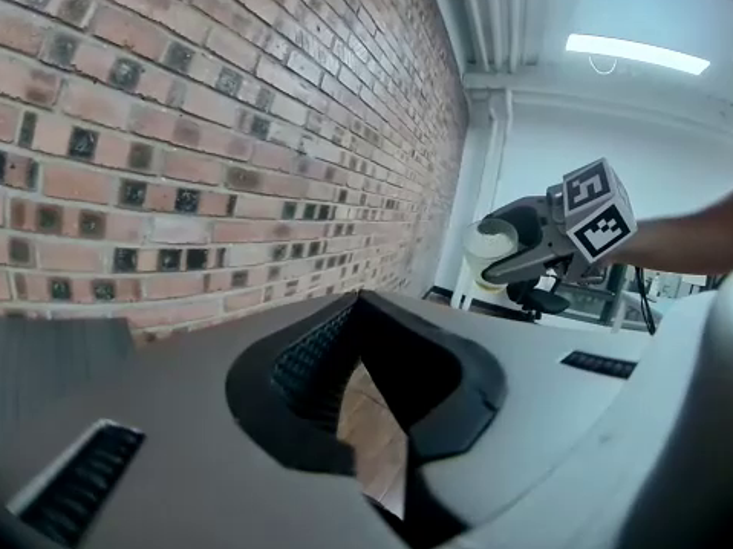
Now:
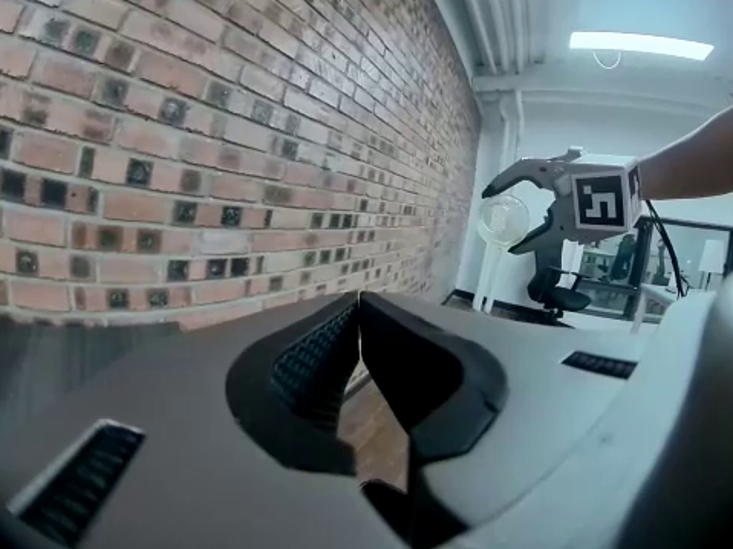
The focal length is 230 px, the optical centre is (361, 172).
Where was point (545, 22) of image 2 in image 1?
[542, 23]
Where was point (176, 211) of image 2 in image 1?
[123, 191]
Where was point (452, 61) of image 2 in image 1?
[444, 54]
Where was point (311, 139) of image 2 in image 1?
[286, 118]
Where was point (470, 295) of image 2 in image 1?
[449, 293]
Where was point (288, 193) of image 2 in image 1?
[256, 177]
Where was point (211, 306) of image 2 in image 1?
[164, 302]
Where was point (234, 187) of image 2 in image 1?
[192, 166]
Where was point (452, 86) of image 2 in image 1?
[443, 79]
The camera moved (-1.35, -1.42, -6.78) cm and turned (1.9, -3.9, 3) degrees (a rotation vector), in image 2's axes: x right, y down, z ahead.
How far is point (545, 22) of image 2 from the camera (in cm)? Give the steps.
Match in image 1: (542, 23)
Lens distortion: too large to triangulate
Depth ≈ 161.7 cm
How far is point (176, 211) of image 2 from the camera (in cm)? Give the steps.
Match in image 1: (123, 191)
Lens distortion: too large to triangulate
Depth ≈ 36.3 cm
